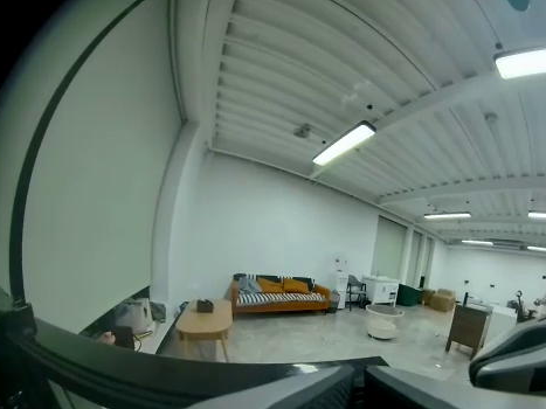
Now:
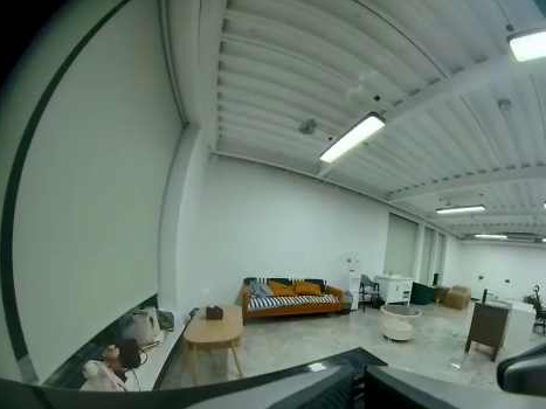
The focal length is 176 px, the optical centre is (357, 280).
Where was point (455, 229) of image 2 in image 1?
[443, 234]
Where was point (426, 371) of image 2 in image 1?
[406, 367]
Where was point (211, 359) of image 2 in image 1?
[199, 351]
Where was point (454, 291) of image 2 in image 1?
[439, 294]
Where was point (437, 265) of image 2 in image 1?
[424, 269]
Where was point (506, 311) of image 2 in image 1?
[486, 314]
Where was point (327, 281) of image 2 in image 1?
[315, 279]
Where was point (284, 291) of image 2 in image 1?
[273, 288]
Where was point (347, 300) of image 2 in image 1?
[334, 299]
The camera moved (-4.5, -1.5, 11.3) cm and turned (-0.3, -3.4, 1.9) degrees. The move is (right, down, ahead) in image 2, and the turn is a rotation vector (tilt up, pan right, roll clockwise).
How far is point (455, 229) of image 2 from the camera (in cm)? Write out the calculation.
Same point in image 1: (443, 234)
Lens distortion: too large to triangulate
Depth by eye ≈ 570.6 cm
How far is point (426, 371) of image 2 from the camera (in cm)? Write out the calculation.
Same point in image 1: (406, 367)
Lens distortion: too large to triangulate
Depth by eye ≈ 185.1 cm
